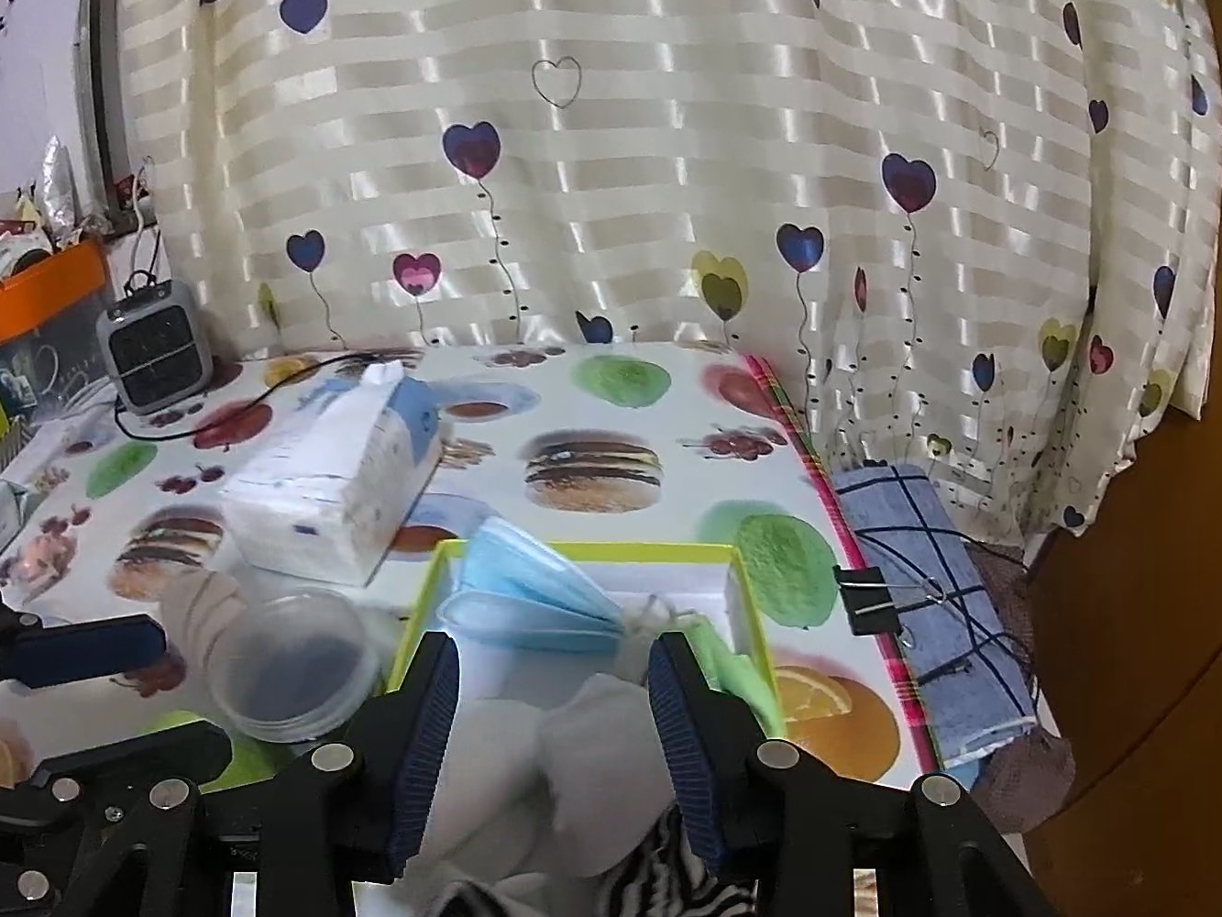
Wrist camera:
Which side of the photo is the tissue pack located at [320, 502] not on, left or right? Right
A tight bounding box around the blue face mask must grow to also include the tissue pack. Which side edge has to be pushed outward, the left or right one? Left
